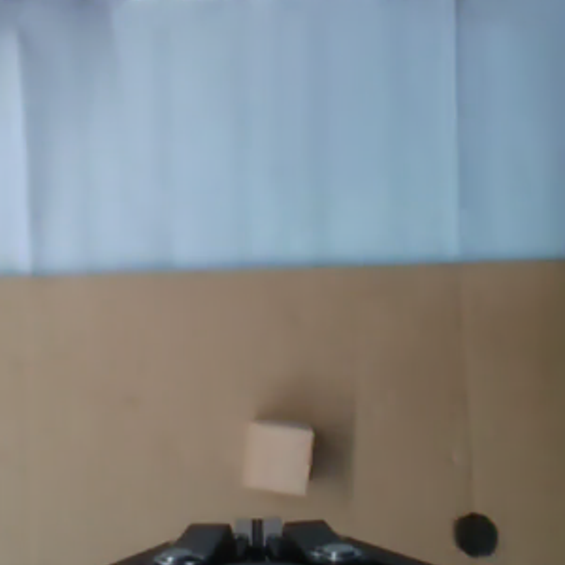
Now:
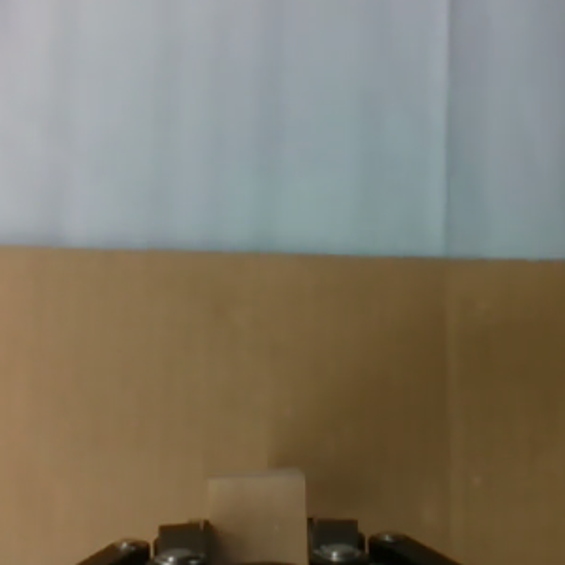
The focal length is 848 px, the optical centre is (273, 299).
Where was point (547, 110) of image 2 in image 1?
[539, 140]
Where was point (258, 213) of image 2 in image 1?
[316, 236]
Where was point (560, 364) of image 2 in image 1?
[551, 340]
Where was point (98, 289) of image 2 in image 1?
[201, 300]
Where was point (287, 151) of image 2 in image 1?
[335, 187]
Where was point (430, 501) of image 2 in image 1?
[453, 446]
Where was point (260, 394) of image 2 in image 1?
[324, 372]
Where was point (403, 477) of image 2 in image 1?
[433, 428]
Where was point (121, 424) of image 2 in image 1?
[224, 398]
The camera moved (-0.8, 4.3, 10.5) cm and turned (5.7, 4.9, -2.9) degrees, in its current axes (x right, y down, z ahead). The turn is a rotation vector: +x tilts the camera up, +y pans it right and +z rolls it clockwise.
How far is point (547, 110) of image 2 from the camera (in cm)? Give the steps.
Match in image 1: (539, 140)
Lens distortion: small
With the camera's turn undone = (539, 140) rotated by (-5.7, -4.9, 2.9) degrees = (464, 240)
Parallax in y = 240 − 110 = 130 px
Pixels from centre = 240 − 299 = -59 px
Depth = (focal length × move down − pixels from centre × move ahead) ÷ parallax = (848 × 4.3 − (-59) × 10.5) ÷ 130 = (3646.4 − (-619.5)) ÷ 130 = 4265.9 ÷ 130 = 32.8 cm
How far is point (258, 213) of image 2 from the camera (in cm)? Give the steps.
Match in image 1: (316, 236)
Lens distortion: small
With the camera's turn undone = (316, 236) rotated by (-5.7, -4.9, 2.9) degrees = (244, 321)
Parallax in y = 321 − 213 = 108 px
Pixels from centre = 321 − 299 = 22 px
Depth = (focal length × move down − pixels from centre × move ahead) ÷ parallax = (848 × 4.3 − 22 × 10.5) ÷ 108 = (3646.4 − 231) ÷ 108 = 3415.4 ÷ 108 = 31.6 cm
